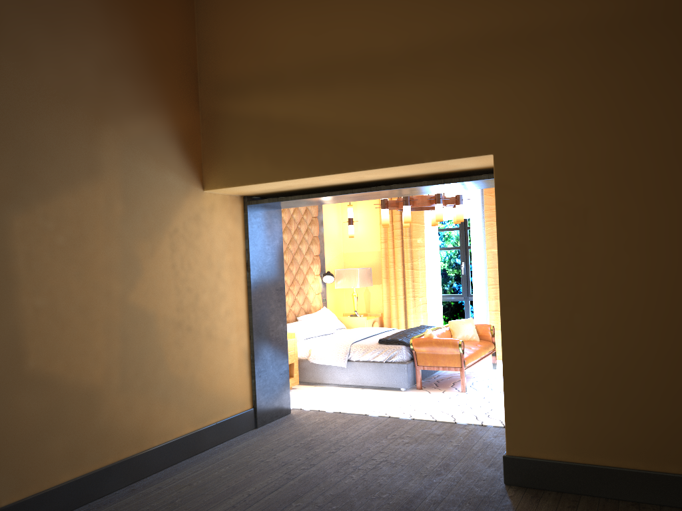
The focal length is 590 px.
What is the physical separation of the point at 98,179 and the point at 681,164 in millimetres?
3727

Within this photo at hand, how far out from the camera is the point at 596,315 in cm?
365

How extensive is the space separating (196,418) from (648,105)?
13.1ft

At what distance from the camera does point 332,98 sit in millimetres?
4471

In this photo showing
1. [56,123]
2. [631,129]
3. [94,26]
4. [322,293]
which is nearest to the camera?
[631,129]

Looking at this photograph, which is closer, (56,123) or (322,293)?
(56,123)

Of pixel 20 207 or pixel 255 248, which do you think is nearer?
pixel 20 207

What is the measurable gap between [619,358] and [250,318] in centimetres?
322

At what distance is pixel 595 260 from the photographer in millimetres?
3646

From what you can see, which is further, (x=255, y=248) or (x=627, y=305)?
(x=255, y=248)

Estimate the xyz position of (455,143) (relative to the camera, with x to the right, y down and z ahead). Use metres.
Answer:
(0.79, -0.85, 4.04)

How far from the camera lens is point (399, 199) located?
7.10 metres

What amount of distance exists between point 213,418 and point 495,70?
356 cm

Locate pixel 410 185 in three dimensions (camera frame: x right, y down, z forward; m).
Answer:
(0.56, -0.66, 4.78)

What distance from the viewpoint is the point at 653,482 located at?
3.51 meters

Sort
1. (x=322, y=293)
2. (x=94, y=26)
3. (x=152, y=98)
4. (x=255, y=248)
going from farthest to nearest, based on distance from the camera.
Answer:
(x=322, y=293) > (x=255, y=248) > (x=152, y=98) > (x=94, y=26)

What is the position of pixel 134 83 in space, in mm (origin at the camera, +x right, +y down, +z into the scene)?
(-1554, -1387, 4437)

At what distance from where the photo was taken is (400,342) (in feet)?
22.7

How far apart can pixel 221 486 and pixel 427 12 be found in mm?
3604

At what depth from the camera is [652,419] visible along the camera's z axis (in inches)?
139

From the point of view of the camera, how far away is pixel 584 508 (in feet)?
11.5

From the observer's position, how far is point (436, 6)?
4069 millimetres

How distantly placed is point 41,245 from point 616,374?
3656 millimetres
